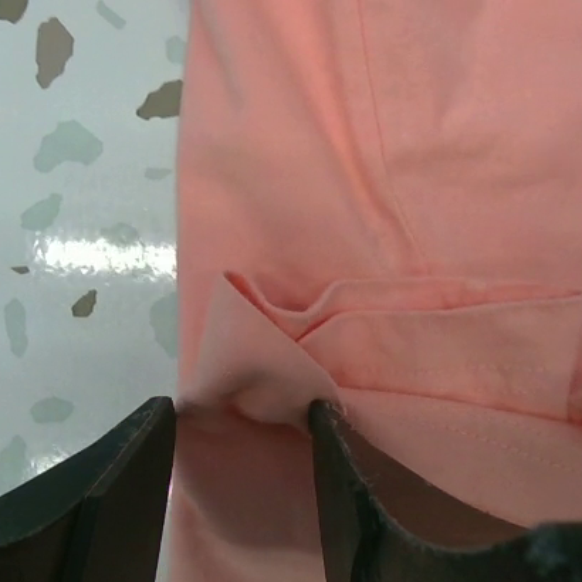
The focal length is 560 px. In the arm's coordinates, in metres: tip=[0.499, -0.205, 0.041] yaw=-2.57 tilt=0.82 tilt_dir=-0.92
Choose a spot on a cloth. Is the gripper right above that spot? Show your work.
Cloth: pixel (447, 179)
Spot straight below the gripper: (246, 403)
Offset right in the picture ≈ 0.058 m
Offset up in the picture ≈ 0.065 m
Picture right, in the arm's axes = (cos(yaw), sin(yaw)) = (cos(-2.57), sin(-2.57)) = (-0.841, -0.541)
Picture up, in the arm's axes = (-sin(yaw), cos(yaw)) = (0.541, -0.841)
Move = offset right × picture right + offset up × picture up = 0.058 × (-0.841, -0.541) + 0.065 × (0.541, -0.841) = (-0.014, -0.086) m
New position = tip + move = (0.499, -0.205) + (-0.014, -0.086) = (0.485, -0.291) m
Distance to move = √((-0.014)² + (-0.086)²) = 0.087 m
Lined up (within 0.02 m)? 0.087 ≥ 0.02, so no
